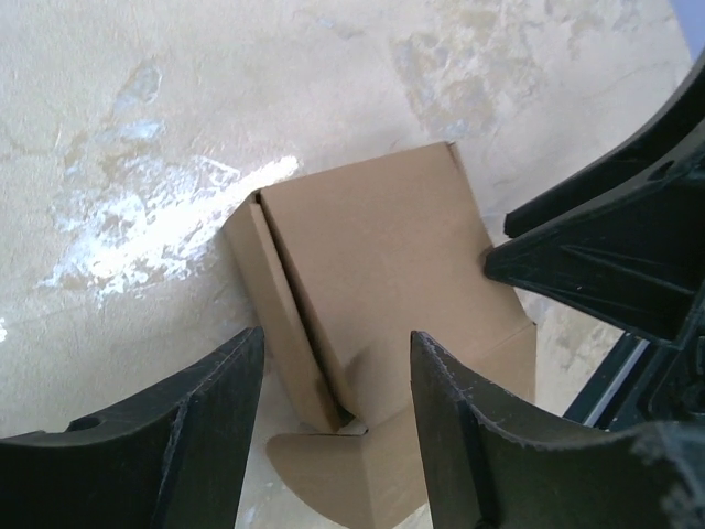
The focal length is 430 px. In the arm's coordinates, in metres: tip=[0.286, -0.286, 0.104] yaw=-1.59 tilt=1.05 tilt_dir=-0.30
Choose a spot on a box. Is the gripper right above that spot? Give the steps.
Box: pixel (358, 256)
Spot straight below the gripper: (317, 338)
Gap right in the image ≈ 0.018 m
Gap up in the image ≈ 0.033 m
Image right, in the arm's axes = (cos(yaw), sin(yaw)) = (cos(-1.59), sin(-1.59)) = (-0.019, -1.000)
Image up, in the arm's axes = (-sin(yaw), cos(yaw)) = (1.000, -0.019)
Move = gap right × image right + gap up × image up = 0.018 × (-0.019, -1.000) + 0.033 × (1.000, -0.019) = (0.033, -0.019) m
Target = tip + move = (0.286, -0.286) + (0.033, -0.019) = (0.319, -0.305) m
Length of the move = √(0.033² + (-0.019)²) = 0.038 m
Lined up (within 0.02 m)? 0.038 ≥ 0.02, so no
